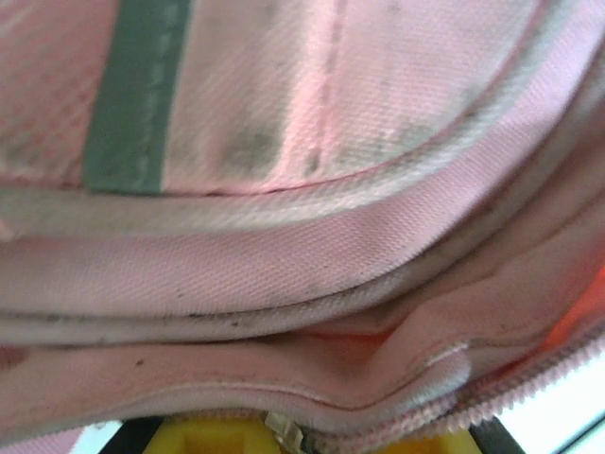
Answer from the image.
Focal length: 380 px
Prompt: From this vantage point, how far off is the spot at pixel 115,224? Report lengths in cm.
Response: about 6.2 cm

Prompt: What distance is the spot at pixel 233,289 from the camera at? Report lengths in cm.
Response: about 6.9 cm

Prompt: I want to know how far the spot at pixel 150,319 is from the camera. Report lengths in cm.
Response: about 6.9 cm

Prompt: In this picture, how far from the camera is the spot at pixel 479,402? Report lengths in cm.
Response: about 6.2 cm

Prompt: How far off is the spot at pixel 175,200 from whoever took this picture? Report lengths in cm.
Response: about 6.2 cm

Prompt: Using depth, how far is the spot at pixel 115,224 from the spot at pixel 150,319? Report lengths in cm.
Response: about 1.9 cm

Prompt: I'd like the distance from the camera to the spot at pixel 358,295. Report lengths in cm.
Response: about 7.3 cm

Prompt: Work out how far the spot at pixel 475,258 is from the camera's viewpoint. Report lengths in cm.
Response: about 7.6 cm

